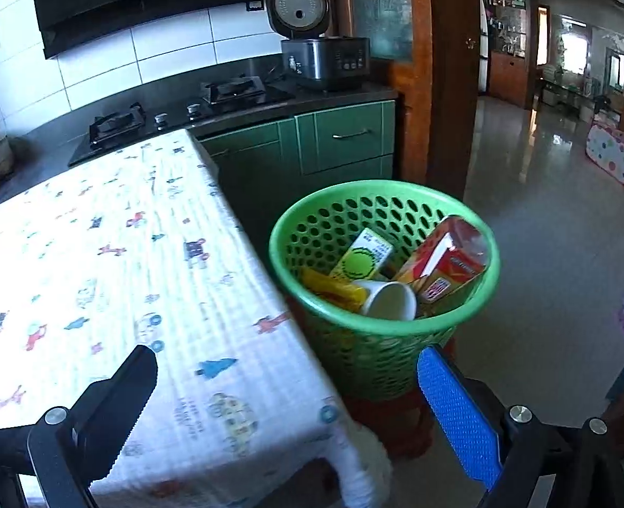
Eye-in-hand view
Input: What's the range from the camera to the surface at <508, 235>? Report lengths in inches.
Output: 61.3 in.
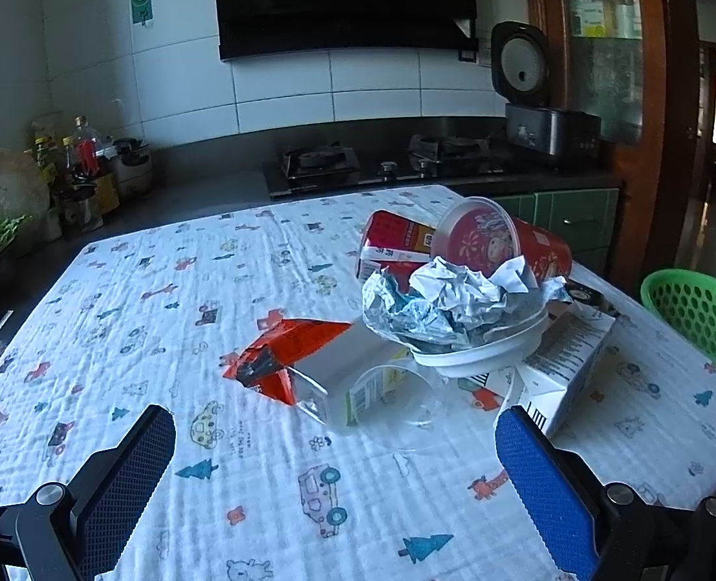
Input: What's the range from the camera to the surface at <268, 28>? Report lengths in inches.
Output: 40.2 in.
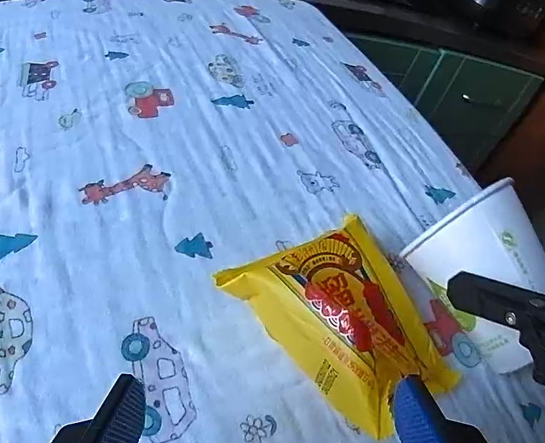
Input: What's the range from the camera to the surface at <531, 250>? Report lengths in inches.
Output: 7.2 in.
